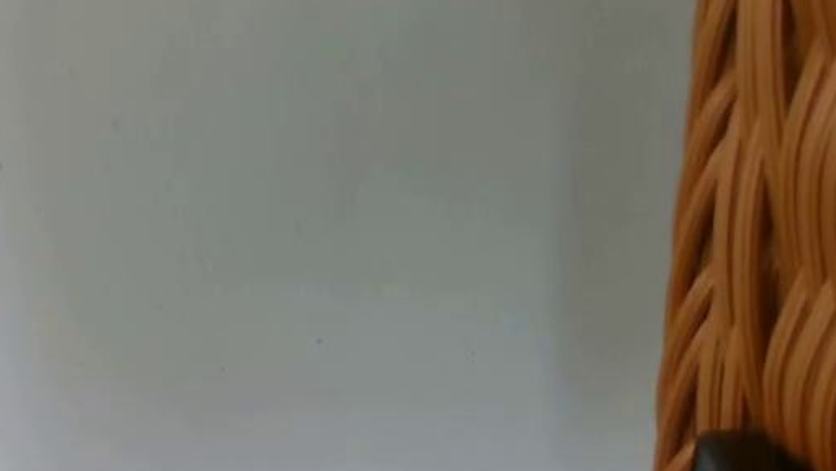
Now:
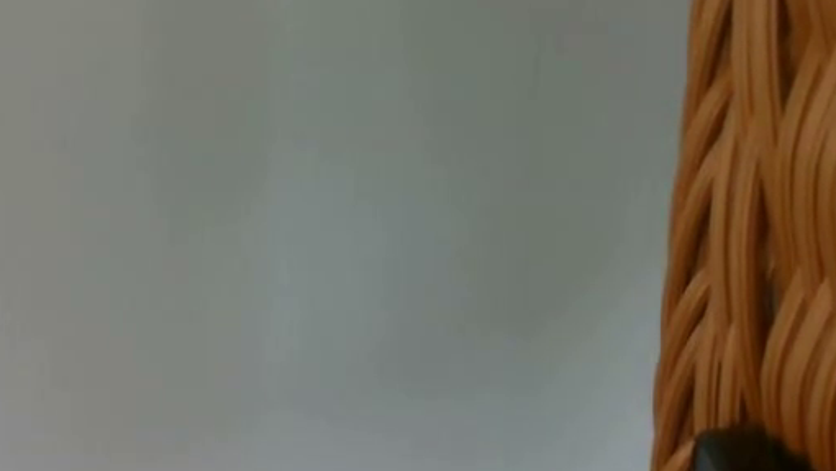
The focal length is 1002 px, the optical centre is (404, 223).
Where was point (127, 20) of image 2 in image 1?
[607, 145]
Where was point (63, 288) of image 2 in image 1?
[540, 336]
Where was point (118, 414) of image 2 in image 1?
[559, 439]
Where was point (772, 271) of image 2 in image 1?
moved
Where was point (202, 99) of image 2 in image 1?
[644, 206]
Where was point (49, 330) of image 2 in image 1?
[527, 367]
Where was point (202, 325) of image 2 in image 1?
[620, 379]
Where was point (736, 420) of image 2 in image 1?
moved
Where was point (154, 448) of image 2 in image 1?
[577, 470]
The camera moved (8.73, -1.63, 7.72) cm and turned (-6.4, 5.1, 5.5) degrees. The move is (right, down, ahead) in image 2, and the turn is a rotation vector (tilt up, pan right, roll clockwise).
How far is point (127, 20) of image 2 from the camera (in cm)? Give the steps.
Same point in image 1: (607, 145)
Lens distortion: small
Without the rotation = (607, 145) rotated by (6.4, -5.1, -5.5) degrees = (504, 18)
Shift in x = 504 − 127 = 377 px
Pixels from centre = 504 − 404 = 100 px
Depth = (focal length × move right − pixels from centre × move ahead) / shift = (1002 × 8.73 − 100 × 7.72) / 377 = (8747.46 − 772) / 377 = 7975.46 / 377 = 21.2 cm
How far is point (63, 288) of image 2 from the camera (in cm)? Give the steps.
Same point in image 1: (540, 336)
Lens distortion: small
Without the rotation = (540, 336) rotated by (6.4, -5.1, -5.5) degrees = (454, 214)
Shift in x = 454 − 63 = 391 px
Pixels from centre = 454 − 404 = 50 px
Depth = (focal length × move right − pixels from centre × move ahead) / shift = (1002 × 8.73 − 50 × 7.72) / 391 = (8747.46 − 386) / 391 = 8361.46 / 391 = 21.4 cm
